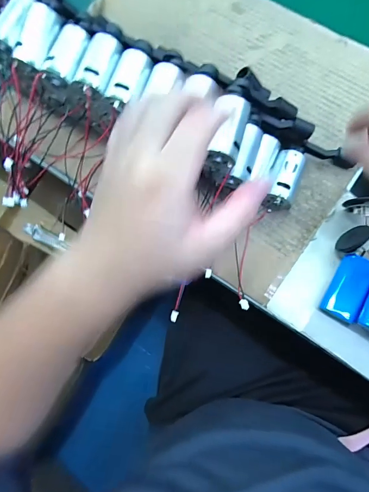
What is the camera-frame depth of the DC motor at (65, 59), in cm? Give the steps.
Opposite edges: (79, 25), (51, 85)
Actual size across the view ≈ 6.8 cm
Apparent size = √((79 − 51)² + (85 − 25)²) = 66 px
Focal length ≈ 320 px
Distance from the camera = focal length × actual size ÷ apparent size = 320 × 6.8 ÷ 66 = 33.0 cm
